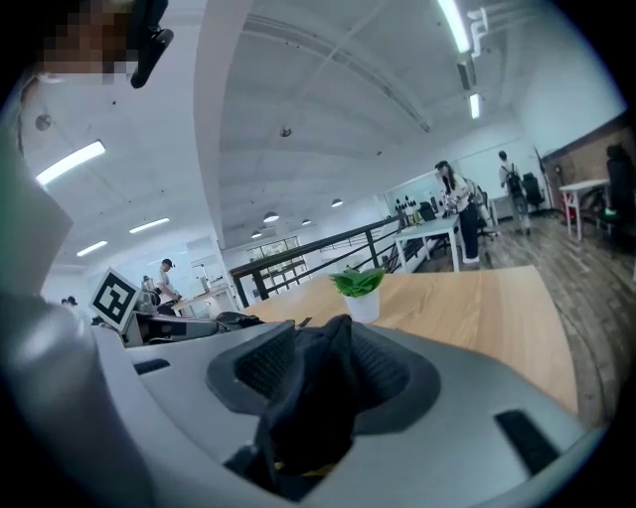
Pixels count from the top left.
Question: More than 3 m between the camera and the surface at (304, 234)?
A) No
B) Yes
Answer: B)

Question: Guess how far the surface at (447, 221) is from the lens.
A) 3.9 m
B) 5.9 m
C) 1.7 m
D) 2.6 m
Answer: C)

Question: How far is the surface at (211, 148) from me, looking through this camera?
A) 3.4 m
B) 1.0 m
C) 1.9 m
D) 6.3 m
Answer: B)

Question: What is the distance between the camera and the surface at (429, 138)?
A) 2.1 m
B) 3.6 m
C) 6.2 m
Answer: B)

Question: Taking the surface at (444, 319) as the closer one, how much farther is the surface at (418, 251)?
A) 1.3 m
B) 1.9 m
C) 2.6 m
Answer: C)

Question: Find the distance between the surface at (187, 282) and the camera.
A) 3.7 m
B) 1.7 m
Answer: A)

